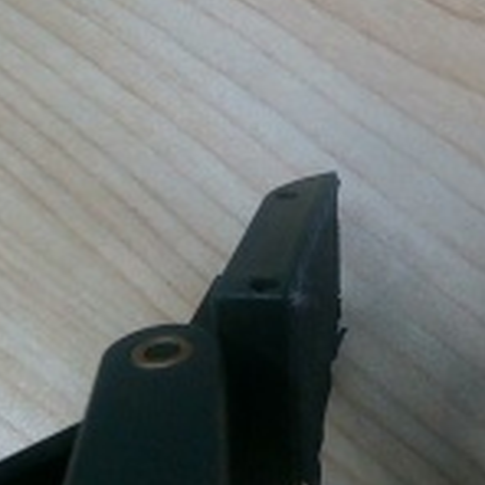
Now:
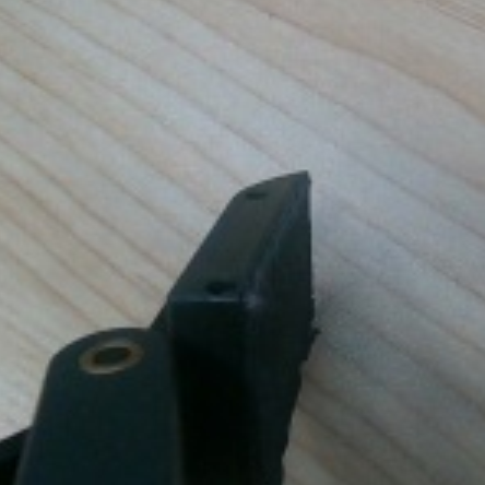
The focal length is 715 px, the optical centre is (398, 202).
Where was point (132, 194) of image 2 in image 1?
[236, 217]
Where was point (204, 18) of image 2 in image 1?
[302, 36]
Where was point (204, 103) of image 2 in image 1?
[305, 126]
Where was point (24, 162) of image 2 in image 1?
[126, 176]
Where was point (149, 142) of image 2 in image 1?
[250, 163]
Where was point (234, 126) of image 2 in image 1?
[335, 152]
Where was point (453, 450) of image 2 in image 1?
out of view
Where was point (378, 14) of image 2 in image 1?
[476, 44]
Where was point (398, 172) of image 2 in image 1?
out of view
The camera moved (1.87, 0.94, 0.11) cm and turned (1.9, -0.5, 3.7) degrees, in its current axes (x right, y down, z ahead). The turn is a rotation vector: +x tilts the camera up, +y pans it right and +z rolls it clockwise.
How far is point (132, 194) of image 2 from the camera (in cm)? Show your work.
In image 1: (236, 217)
Lens distortion: small
Without the rotation = (236, 217) rotated by (-1.9, 0.5, -3.7) degrees = (244, 251)
Parallax in x = 244 - 132 = 112 px
Pixels from centre = 244 - 398 = -154 px
Depth = (focal length · move right - pixels from centre · move ahead) / parallax = (715 · 1.87 - (-154) · 0.11) / 112 = (1337.05 - (-16.94)) / 112 = 1353.99 / 112 = 12.1 cm
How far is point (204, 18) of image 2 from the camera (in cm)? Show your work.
In image 1: (302, 36)
Lens distortion: small
Without the rotation = (302, 36) rotated by (-1.9, 0.5, -3.7) degrees = (299, 67)
Parallax in x = 299 - 204 = 95 px
Pixels from centre = 299 - 398 = -99 px
Depth = (focal length · move right - pixels from centre · move ahead) / parallax = (715 · 1.87 - (-99) · 0.11) / 95 = (1337.05 - (-10.89)) / 95 = 1347.94 / 95 = 14.2 cm
